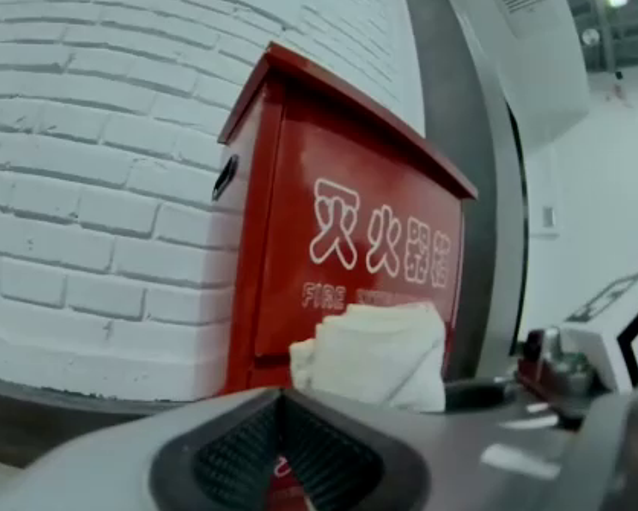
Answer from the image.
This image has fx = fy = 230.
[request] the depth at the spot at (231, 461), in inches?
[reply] 2.4
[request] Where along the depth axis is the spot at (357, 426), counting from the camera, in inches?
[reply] 2.8
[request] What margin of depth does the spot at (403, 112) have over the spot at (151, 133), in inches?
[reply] 15.4
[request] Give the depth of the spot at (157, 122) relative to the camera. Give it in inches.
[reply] 12.1
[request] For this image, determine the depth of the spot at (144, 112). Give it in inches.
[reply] 11.6
